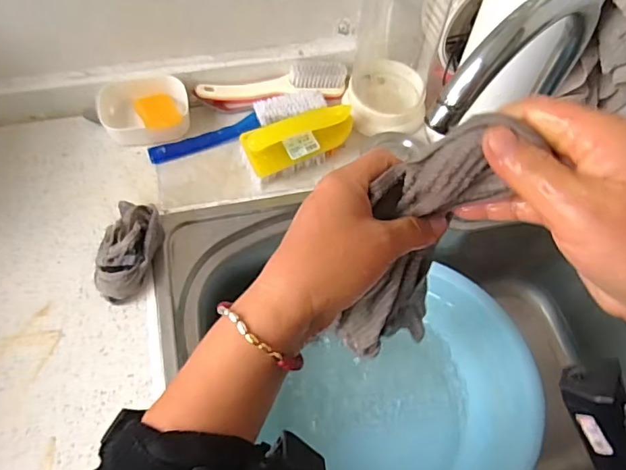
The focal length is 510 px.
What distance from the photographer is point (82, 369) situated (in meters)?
0.521

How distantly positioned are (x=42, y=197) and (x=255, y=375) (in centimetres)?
47.2

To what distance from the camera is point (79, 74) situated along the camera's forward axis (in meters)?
0.650

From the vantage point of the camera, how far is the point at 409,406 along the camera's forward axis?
65.5 cm

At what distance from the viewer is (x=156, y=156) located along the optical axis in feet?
2.088

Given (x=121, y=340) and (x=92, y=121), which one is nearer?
(x=121, y=340)

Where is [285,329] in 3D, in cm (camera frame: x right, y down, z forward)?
(-1.4, 4.7, 25.8)

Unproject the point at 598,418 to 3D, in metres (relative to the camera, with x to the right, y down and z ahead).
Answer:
(0.155, 0.100, 0.277)

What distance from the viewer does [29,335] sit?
530 mm

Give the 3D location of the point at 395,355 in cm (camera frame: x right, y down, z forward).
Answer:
(10.9, 15.9, 67.7)

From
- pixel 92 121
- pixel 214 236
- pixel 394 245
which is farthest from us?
pixel 92 121

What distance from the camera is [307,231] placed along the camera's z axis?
277mm

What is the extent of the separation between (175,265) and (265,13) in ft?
1.067

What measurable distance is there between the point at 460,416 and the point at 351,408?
13.8cm

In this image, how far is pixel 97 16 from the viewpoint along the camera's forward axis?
59.4 centimetres

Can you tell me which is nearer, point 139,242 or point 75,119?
point 139,242

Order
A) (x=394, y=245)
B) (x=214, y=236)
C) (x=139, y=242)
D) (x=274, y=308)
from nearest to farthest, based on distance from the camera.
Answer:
(x=274, y=308), (x=394, y=245), (x=139, y=242), (x=214, y=236)

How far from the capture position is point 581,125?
0.729 ft

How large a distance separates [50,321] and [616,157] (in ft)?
1.736

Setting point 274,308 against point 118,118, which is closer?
point 274,308

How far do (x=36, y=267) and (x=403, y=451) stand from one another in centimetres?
46.8

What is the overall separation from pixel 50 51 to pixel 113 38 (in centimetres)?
7.6

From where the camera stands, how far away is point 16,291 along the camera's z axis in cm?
55.2
